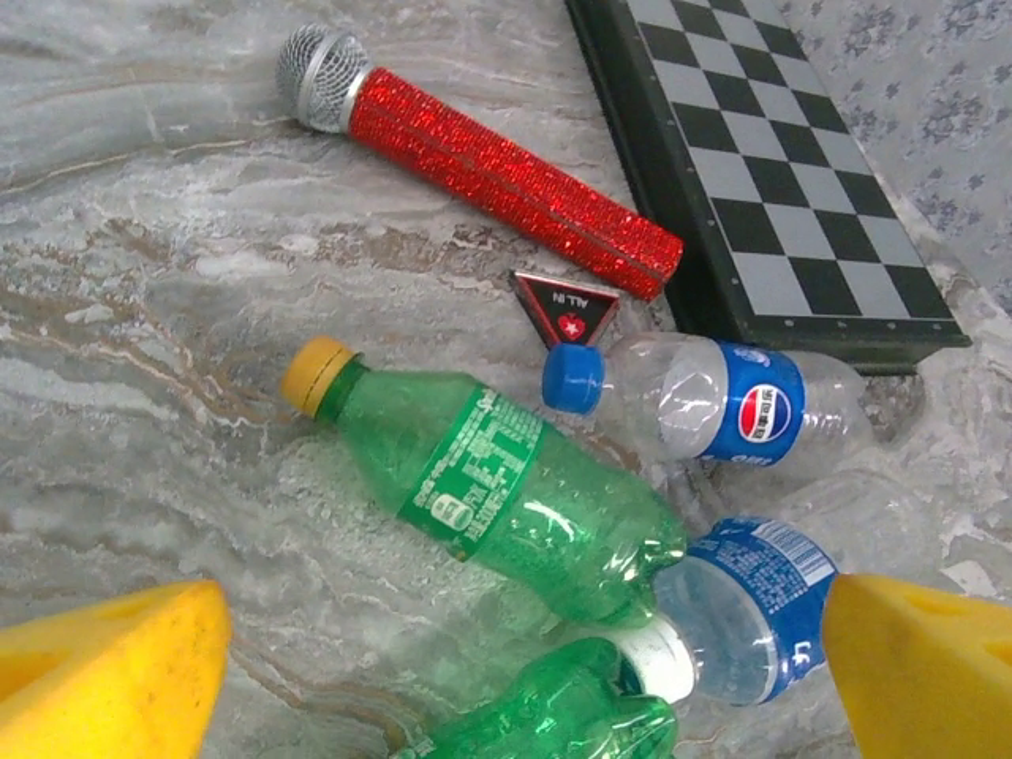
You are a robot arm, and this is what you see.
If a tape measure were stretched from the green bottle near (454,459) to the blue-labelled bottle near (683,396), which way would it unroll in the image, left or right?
right
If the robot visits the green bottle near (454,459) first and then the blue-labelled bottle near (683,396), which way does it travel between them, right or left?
right
